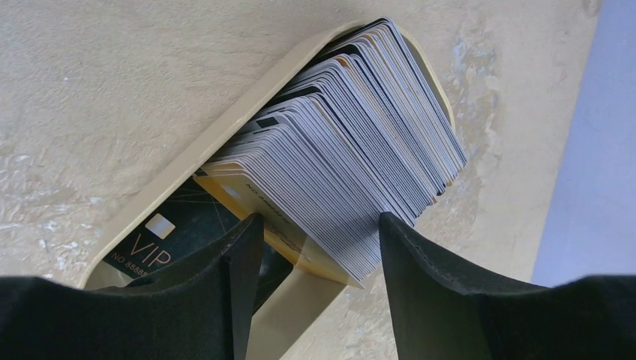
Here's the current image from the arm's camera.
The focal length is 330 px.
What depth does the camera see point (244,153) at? 11.8 cm.
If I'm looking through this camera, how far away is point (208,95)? 15.6 cm.
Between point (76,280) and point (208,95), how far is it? 10.7 cm.
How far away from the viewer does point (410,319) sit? 9.3 cm.
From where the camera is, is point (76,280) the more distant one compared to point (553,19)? Nope.
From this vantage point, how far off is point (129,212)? 14.7 cm.
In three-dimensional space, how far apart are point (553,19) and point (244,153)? 27.1 cm.
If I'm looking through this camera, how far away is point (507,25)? 22.9 cm.
